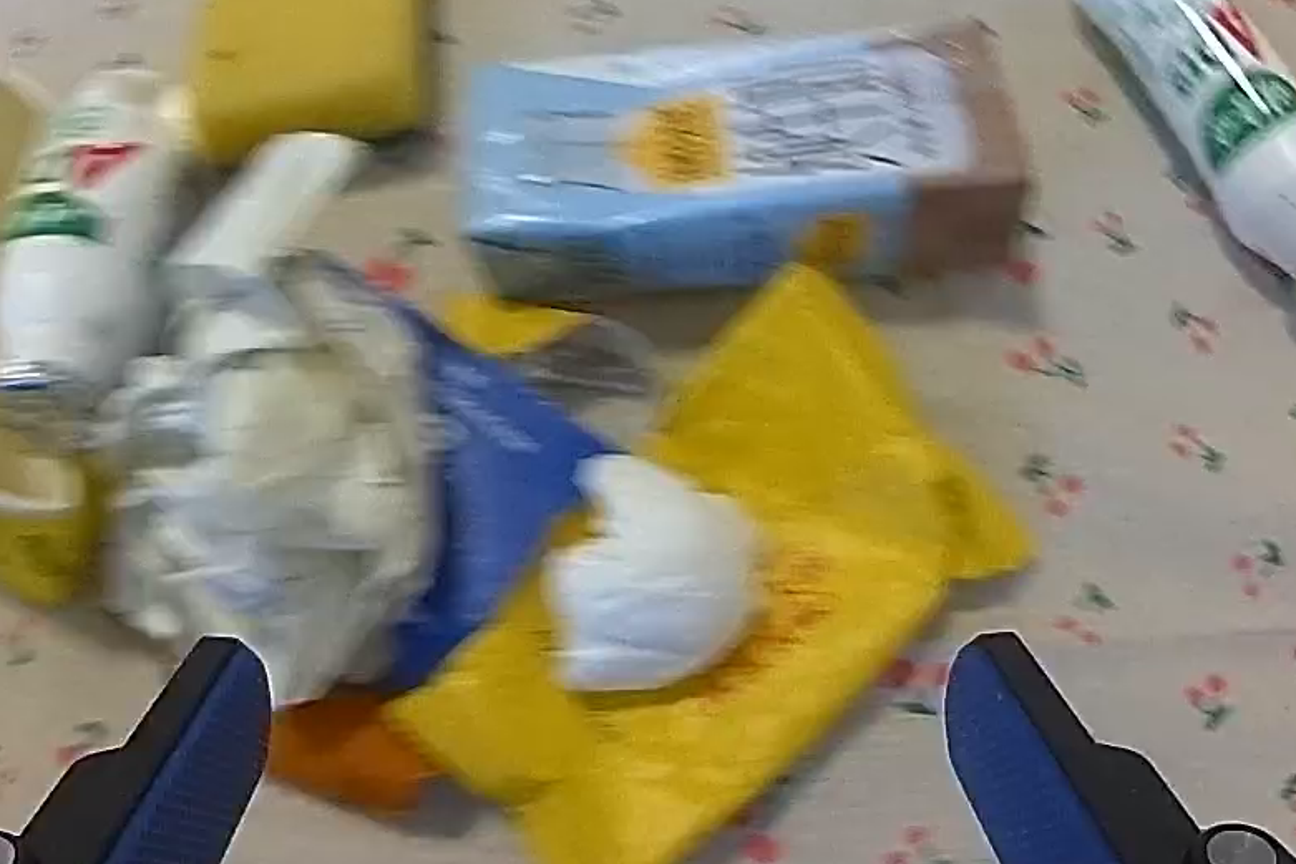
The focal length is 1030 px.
If the photo were a map with north at the top, would the white tissue wad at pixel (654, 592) be north of the white bottle at pixel (1271, 166)?
no

If the white tissue wad were pushed sideways until it fit snugly against the white bottle at pixel (1271, 166), which way would it travel in the photo, right or left?
right

If every pixel's y were replaced by height minus y, which side would the white bottle at pixel (1271, 166) land on, left or right?
right

With y growing downward, would a filter keeping objects whose y is smaller than the y of the white tissue wad keep the white bottle at pixel (1271, 166)?
yes

